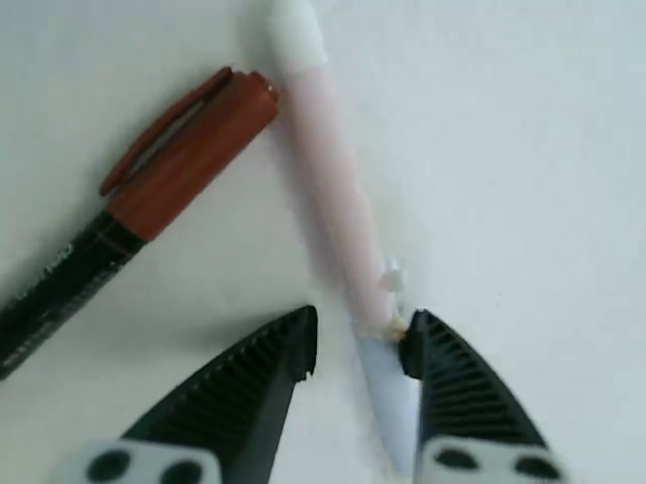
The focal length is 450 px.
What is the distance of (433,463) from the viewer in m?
0.07

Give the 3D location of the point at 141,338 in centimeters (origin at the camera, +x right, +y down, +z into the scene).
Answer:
(-4.8, 2.4, 11.4)

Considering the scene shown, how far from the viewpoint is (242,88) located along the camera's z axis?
100 millimetres

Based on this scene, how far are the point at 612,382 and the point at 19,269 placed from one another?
19.9cm

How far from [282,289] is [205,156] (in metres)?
0.04

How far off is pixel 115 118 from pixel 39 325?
49mm

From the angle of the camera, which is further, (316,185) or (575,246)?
(575,246)

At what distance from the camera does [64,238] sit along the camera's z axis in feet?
0.34

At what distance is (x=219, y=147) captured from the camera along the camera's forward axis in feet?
0.33

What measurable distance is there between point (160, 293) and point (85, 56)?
0.06 metres

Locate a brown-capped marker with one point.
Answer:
(182, 152)

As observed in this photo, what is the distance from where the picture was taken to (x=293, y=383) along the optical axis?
0.384ft

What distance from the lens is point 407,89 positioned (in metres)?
0.11

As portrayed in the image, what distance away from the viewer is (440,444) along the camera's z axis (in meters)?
0.08

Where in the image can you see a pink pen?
(323, 180)

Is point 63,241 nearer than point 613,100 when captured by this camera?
Yes

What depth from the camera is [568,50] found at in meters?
0.13

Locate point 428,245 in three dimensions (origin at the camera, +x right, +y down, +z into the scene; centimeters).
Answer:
(2.8, 0.1, 13.1)

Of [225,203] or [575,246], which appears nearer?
[225,203]
